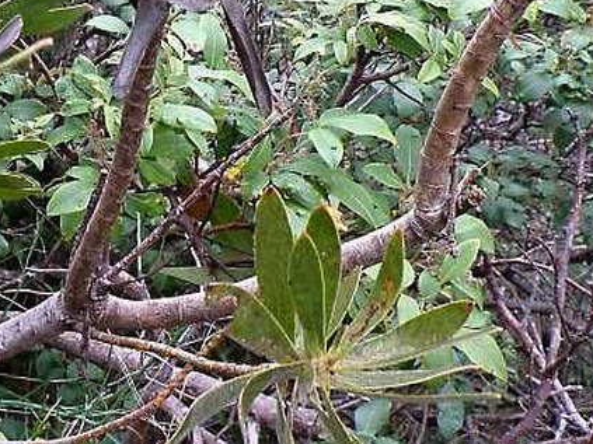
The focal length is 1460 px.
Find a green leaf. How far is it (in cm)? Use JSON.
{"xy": [274, 258], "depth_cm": 58.9}
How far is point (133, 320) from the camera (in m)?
0.771
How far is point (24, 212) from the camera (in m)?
1.214
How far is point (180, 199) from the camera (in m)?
1.027
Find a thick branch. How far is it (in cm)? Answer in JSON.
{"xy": [111, 186], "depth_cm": 67.8}
